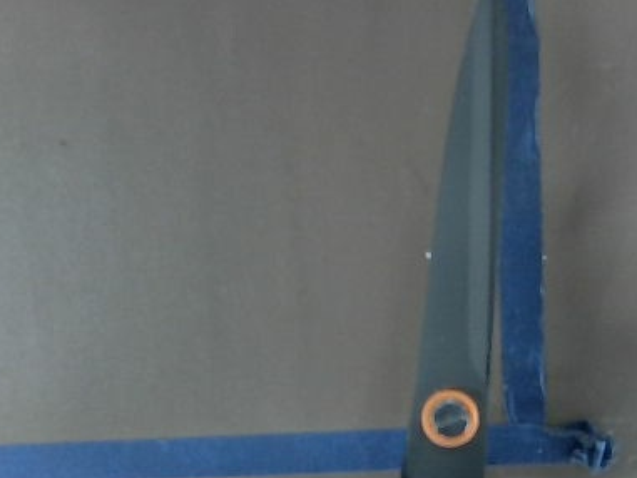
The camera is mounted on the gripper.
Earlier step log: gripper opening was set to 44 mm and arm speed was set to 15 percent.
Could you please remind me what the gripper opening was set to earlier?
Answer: The gripper opening was set to 44 mm.
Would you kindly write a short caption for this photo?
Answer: A dark blade with an orange-ringed pivot lies beside blue strips on a grey-brown surface.
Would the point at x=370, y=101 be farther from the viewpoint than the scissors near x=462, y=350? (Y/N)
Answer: Y
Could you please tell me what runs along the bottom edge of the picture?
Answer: It looks like a strip of blue tape.
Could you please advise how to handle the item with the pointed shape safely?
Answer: Please keep clear of its edges and tip, and grip it by its handle end if that can be reached.
